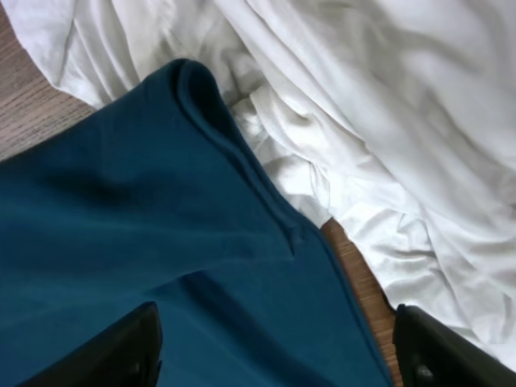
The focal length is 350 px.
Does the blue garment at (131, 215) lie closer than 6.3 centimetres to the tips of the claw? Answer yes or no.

no

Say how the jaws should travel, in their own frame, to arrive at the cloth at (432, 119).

right 6.8 centimetres, up 3.5 centimetres, forward 8.8 centimetres

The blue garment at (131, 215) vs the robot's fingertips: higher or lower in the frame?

higher

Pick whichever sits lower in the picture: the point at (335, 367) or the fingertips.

the point at (335, 367)

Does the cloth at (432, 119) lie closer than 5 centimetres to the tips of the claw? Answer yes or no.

no

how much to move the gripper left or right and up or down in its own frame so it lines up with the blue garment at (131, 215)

left 9.6 centimetres, down 3.2 centimetres

